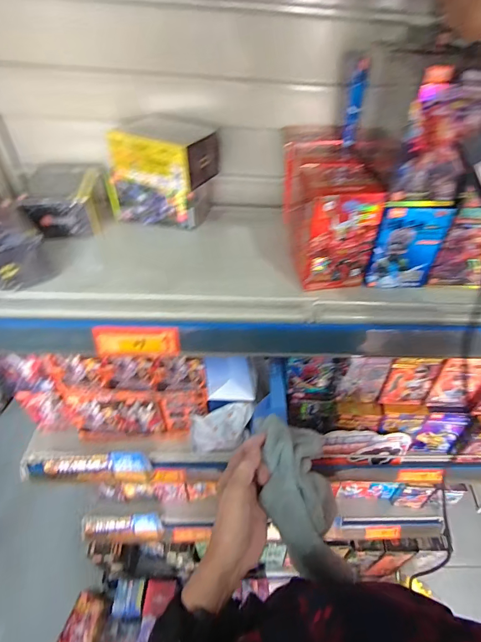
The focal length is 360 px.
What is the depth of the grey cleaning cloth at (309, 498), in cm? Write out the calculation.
Edges: (277, 416), (317, 580)
Actual size ~ 19.3 cm
Size in the image = sqrt((317 - 277)**2 + (580 - 416)**2) = 169 px
Depth = focal length * actual size / size in the image = 360 * 19.3 / 169 = 41.1 cm
